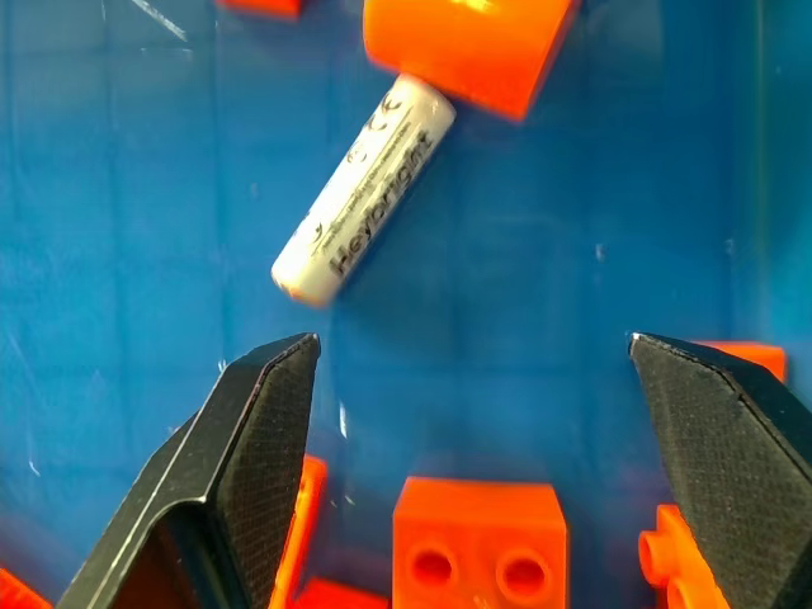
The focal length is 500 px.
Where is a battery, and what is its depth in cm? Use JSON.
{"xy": [412, 117], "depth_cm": 10.3}
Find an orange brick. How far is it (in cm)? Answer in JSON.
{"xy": [477, 544], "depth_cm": 9.4}
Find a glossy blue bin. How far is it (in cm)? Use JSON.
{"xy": [175, 132], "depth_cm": 12.4}
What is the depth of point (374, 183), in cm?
10.5
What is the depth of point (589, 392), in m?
0.111
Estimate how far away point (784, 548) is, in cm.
6.2
